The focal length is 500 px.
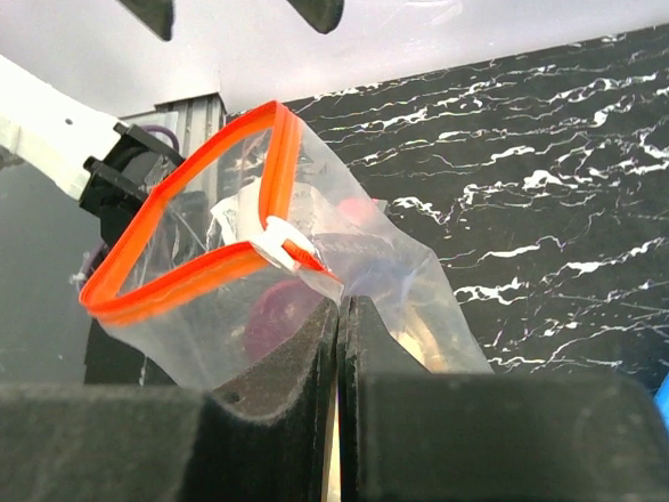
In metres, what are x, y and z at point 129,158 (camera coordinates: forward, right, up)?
(0.431, -0.173, 0.079)

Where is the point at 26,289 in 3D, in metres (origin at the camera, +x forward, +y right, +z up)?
(0.552, -0.330, -0.041)

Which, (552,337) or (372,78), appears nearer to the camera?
(552,337)

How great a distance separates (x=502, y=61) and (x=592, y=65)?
12.2 centimetres

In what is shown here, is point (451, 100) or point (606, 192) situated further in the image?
point (451, 100)

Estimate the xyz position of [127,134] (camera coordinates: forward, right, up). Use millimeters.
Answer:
(433, -176, 100)

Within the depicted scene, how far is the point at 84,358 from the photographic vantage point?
478 millimetres

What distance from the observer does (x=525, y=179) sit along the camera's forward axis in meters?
0.534

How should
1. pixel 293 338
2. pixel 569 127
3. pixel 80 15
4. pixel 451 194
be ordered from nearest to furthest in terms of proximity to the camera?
pixel 293 338 → pixel 451 194 → pixel 569 127 → pixel 80 15

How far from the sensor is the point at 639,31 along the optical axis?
0.686 meters

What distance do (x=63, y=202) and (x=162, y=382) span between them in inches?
12.68

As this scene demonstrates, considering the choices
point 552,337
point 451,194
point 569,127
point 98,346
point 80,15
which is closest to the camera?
point 552,337

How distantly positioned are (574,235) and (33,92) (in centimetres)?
49.6

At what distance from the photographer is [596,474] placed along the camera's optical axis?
29 millimetres

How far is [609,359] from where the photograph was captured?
0.389 metres

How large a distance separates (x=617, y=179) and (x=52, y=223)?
0.654 meters

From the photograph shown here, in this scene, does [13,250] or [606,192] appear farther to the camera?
[13,250]

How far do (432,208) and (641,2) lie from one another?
502mm

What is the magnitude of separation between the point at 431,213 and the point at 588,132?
0.746 ft

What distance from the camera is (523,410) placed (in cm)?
3.2

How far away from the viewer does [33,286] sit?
55.1 cm

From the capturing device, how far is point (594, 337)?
404 mm

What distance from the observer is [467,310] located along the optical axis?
0.441 meters
